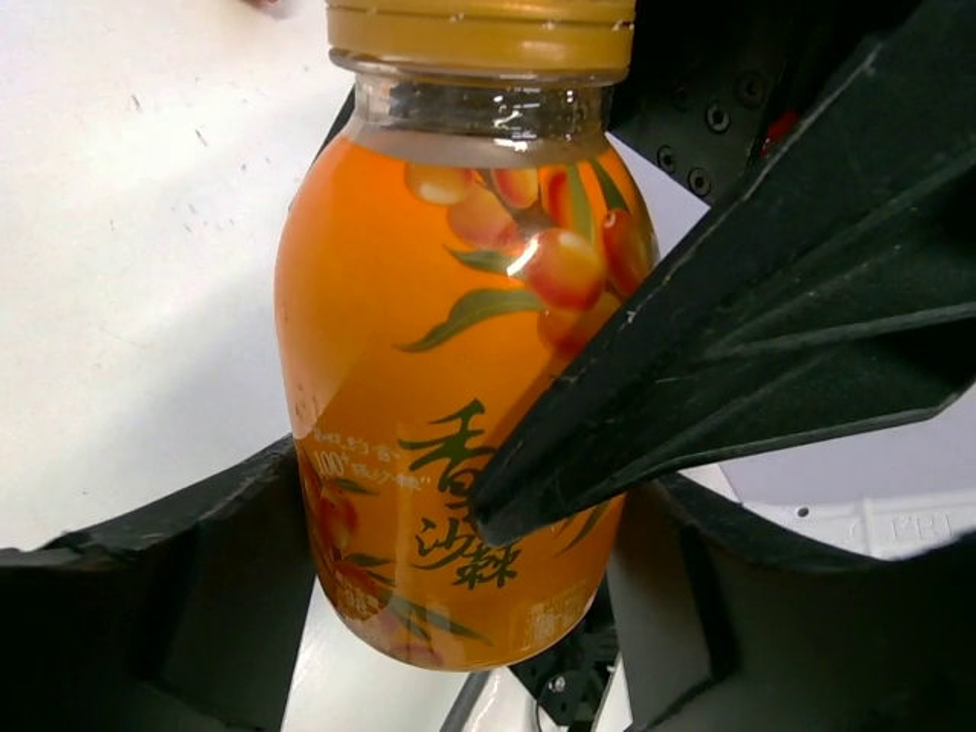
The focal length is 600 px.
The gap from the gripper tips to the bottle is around 8 cm.
